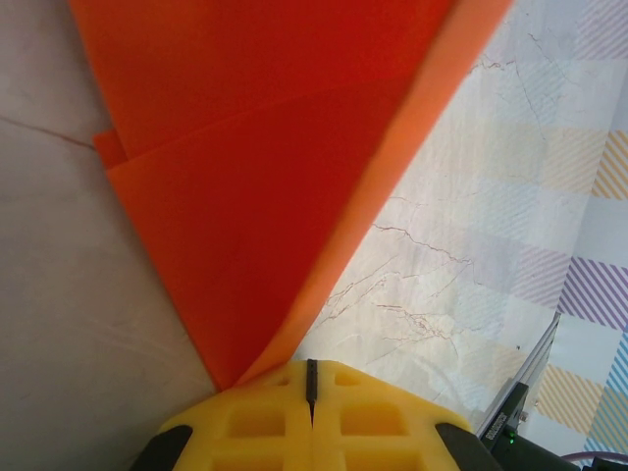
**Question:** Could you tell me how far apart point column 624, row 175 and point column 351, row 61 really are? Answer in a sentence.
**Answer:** Taking depth into account, point column 624, row 175 and point column 351, row 61 are 60.5cm apart.

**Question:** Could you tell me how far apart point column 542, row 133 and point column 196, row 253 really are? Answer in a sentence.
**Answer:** Taking depth into account, point column 542, row 133 and point column 196, row 253 are 22.3cm apart.

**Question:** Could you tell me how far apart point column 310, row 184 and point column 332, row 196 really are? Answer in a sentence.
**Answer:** Taking depth into account, point column 310, row 184 and point column 332, row 196 are 0.5cm apart.

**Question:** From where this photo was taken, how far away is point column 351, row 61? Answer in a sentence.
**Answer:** Looking through the camera, point column 351, row 61 is about 6.2cm away.

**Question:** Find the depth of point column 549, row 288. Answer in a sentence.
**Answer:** In camera coordinates, point column 549, row 288 has a depth of 39.7cm.

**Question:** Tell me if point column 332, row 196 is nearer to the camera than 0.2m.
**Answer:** Yes.

